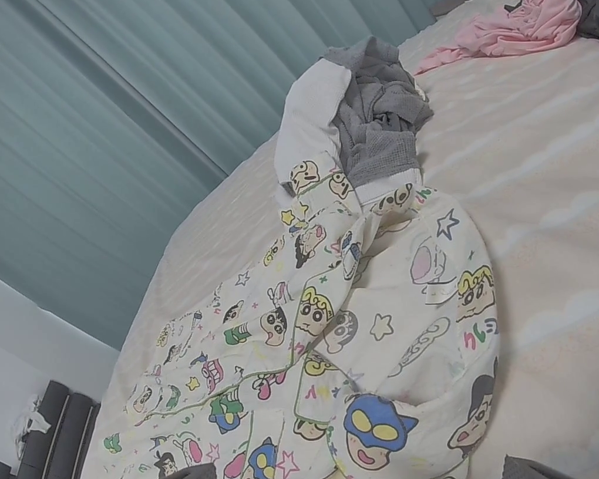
In this image, the depth of the surface at (562, 444) is roughly 0.09m.
The estimated distance from the surface at (142, 195) to the surface at (192, 148) is 0.39m.
Looking through the camera, the surface at (192, 148) is about 1.54m away.
When the surface at (125, 356) and the surface at (87, 196) are compared by camera distance, the farther is the surface at (87, 196).
The scene depth at the surface at (217, 124) is 1.50m.
Measured from the camera, the surface at (142, 195) is 1.64m away.
In this image, the depth of the surface at (350, 170) is roughly 0.40m.
